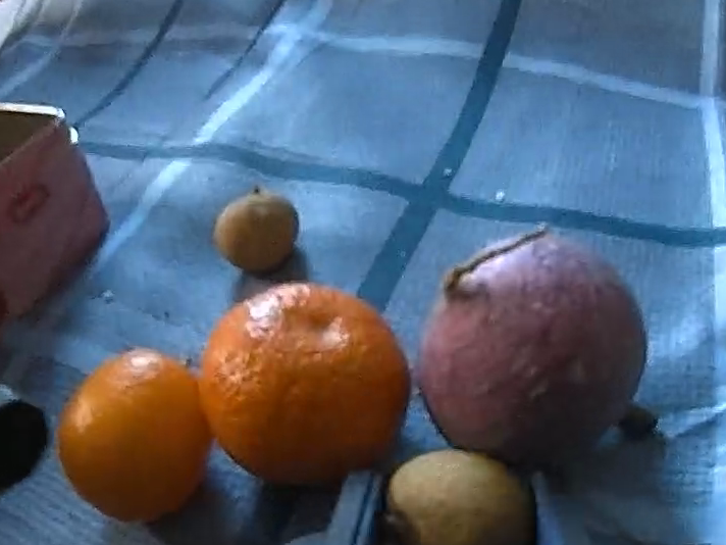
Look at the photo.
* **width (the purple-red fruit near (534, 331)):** 0.043 meters
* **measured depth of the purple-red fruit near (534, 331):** 0.113 meters
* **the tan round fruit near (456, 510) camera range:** 0.106 meters
